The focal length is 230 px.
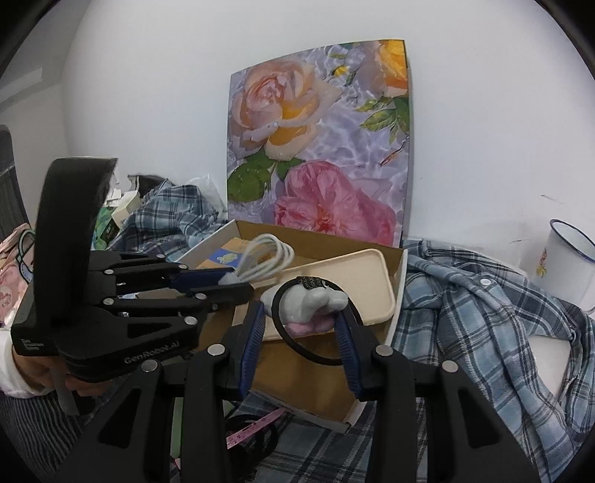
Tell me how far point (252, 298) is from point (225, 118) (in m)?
0.37

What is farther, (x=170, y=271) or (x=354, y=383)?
(x=170, y=271)

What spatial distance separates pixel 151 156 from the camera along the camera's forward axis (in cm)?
56.1

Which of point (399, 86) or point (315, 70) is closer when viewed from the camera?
point (399, 86)

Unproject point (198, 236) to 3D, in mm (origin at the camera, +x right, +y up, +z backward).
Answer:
(-158, 18, -342)

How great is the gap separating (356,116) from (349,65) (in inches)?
3.07

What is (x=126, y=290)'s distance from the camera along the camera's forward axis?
0.13 meters

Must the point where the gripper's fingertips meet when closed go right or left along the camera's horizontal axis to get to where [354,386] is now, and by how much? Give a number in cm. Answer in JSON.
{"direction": "right", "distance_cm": 1.9}

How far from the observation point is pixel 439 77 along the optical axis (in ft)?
0.64

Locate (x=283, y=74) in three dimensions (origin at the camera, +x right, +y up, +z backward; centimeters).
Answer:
(-2.0, 25.8, -26.9)

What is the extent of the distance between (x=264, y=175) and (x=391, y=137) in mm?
194

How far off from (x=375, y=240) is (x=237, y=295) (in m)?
0.19

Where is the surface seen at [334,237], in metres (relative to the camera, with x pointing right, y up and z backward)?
(0.042, 0.012, -0.259)

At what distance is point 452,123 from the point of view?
22.3 cm

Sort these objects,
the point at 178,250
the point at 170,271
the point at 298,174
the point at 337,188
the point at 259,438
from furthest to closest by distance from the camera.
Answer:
the point at 178,250, the point at 298,174, the point at 337,188, the point at 170,271, the point at 259,438

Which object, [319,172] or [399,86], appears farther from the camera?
[319,172]

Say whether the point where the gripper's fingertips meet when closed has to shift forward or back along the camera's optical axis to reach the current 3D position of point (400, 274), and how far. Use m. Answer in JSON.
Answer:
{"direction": "forward", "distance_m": 0.062}

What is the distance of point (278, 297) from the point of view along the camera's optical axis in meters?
0.12

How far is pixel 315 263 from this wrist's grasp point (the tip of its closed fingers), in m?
0.09

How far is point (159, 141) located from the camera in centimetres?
50.8

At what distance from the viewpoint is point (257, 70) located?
287mm

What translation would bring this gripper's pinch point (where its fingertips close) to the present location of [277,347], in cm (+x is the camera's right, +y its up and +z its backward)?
(-1.8, -5.2, -6.0)

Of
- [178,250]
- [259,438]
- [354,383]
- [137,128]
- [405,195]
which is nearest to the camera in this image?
[354,383]

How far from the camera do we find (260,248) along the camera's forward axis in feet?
0.61

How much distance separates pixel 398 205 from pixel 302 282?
18.5cm

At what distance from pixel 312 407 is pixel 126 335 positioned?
5.21 inches

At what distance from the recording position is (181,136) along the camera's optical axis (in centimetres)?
46.1
